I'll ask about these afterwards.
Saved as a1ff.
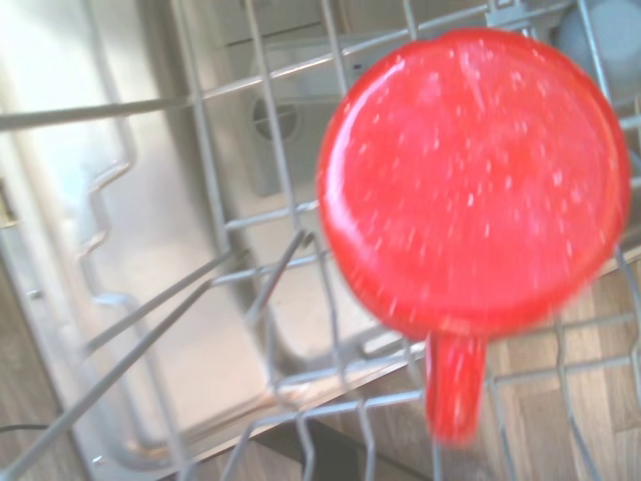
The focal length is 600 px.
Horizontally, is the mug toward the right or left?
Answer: right
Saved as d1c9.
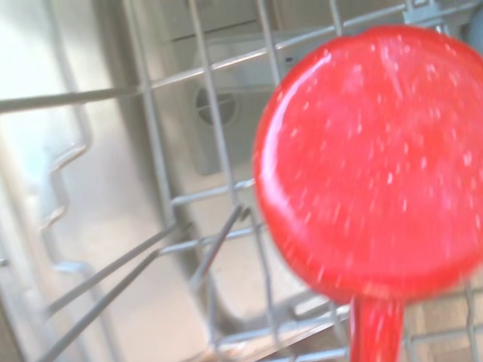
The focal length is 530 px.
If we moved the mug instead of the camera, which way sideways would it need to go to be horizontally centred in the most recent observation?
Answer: left
